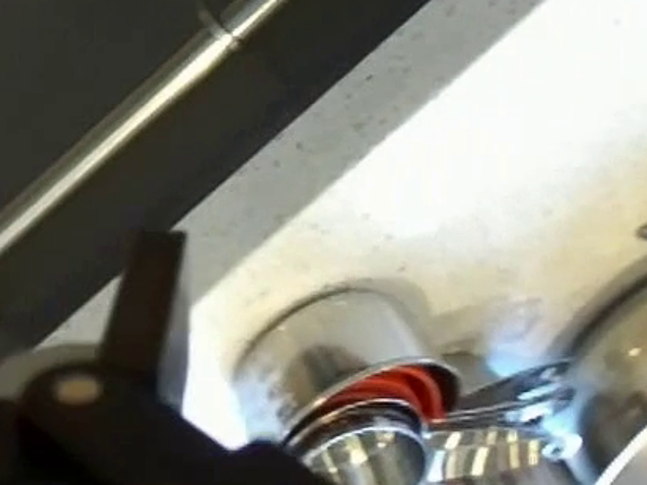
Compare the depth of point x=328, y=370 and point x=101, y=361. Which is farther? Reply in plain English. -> In this photo, of point x=328, y=370 and point x=101, y=361, the more distant one is point x=328, y=370.
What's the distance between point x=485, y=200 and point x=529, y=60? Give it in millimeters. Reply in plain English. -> Point x=485, y=200 and point x=529, y=60 are 69mm apart.
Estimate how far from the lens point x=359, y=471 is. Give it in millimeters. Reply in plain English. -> The photo places point x=359, y=471 at a depth of 453mm.
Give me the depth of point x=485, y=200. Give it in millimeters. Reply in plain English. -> The distance from the camera to point x=485, y=200 is 466mm.
